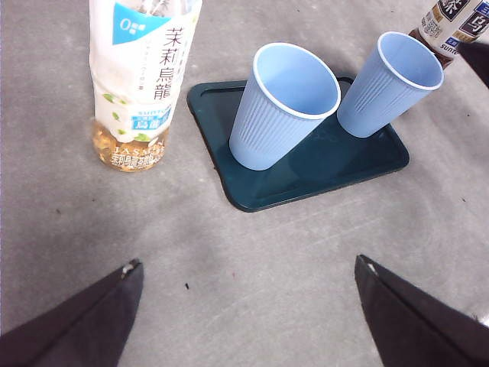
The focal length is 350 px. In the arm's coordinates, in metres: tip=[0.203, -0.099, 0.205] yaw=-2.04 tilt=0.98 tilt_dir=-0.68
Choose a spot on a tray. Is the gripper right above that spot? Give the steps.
Tray: at (306, 184)
Going straight down, the gripper lands at: (182, 350)
Gap right in the picture: about 0.117 m
Gap up in the picture: about 0.169 m
Picture right, in the arm's axes = (cos(yaw), sin(yaw)) = (cos(-2.04), sin(-2.04)) = (-0.452, -0.892)
Picture up, in the arm's axes = (-sin(yaw), cos(yaw)) = (0.892, -0.452)
Move = gap right * picture right + gap up * picture up = 0.117 * (-0.452, -0.892) + 0.169 * (0.892, -0.452) = (0.098, -0.181) m
Goal = tip + move = (0.203, -0.099) + (0.098, -0.181) = (0.301, -0.280) m
Distance to move = sqrt(0.098^2 + (-0.181)^2) = 0.206 m
Lined up (within 0.02 m)? 0.206 >= 0.02, so no
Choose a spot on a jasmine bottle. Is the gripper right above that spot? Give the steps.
Jasmine bottle: at (142, 84)
Going straight down, the gripper lands at: (182, 350)
Gap right in the picture: about -0.058 m
Gap up in the picture: about 0.136 m
Picture right, in the arm's axes = (cos(yaw), sin(yaw)) = (cos(-2.04), sin(-2.04)) = (-0.452, -0.892)
Picture up, in the arm's axes = (-sin(yaw), cos(yaw)) = (0.892, -0.452)
Move = gap right * picture right + gap up * picture up = -0.058 * (-0.452, -0.892) + 0.136 * (0.892, -0.452) = (0.148, -0.010) m
Goal = tip + move = (0.203, -0.099) + (0.148, -0.010) = (0.351, -0.109) m
Distance to move = sqrt(0.148^2 + (-0.010)^2) = 0.148 m
Lined up (within 0.02 m)? 0.148 >= 0.02, so no
